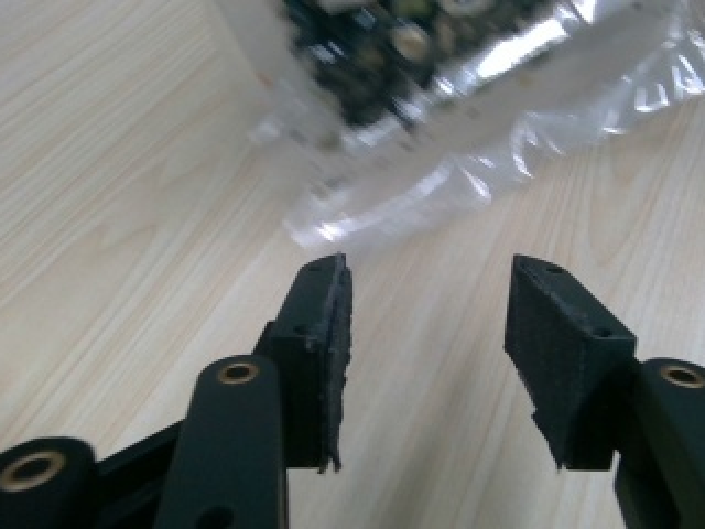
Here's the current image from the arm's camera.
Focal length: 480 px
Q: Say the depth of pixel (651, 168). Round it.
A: around 0.19 m
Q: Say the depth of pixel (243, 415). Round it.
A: around 0.06 m
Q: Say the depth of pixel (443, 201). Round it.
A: around 0.19 m
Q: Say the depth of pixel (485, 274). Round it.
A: around 0.17 m
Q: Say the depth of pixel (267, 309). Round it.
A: around 0.18 m
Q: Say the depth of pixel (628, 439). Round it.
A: around 0.07 m
